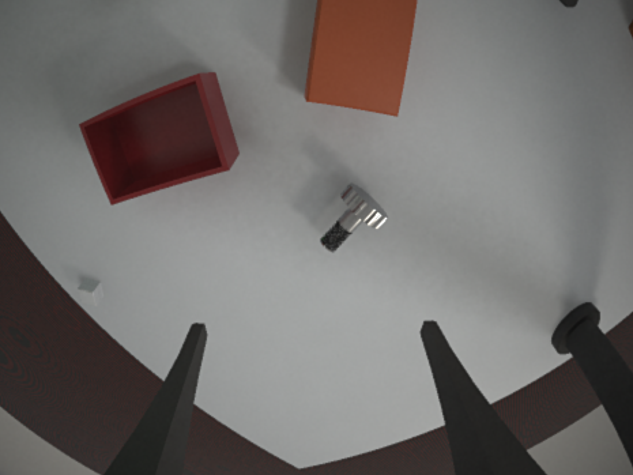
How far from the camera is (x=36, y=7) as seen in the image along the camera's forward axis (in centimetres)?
15.1

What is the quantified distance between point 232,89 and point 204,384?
13.77 inches

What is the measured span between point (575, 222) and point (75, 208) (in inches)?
20.47

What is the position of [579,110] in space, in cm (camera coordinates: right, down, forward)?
(25.6, -12.0, 22.7)

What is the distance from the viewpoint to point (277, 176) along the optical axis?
0.249m

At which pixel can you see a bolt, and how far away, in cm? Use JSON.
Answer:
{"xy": [353, 221], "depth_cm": 24.2}

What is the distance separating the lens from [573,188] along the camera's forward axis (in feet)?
0.876

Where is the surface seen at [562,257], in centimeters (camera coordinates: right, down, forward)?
(29.3, 2.4, 31.0)

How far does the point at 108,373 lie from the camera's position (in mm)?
1642

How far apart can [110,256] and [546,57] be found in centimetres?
44.5

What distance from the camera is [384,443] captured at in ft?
1.599

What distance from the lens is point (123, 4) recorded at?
169 millimetres

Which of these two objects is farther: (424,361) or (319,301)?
(424,361)

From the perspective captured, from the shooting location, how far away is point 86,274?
0.284m

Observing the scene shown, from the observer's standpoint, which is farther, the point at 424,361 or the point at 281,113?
the point at 424,361

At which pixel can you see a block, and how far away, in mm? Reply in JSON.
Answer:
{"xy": [361, 34], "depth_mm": 164}

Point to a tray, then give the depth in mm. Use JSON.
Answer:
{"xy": [162, 138], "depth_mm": 223}

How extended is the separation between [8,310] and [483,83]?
8.091ft

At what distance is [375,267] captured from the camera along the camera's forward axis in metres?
0.296
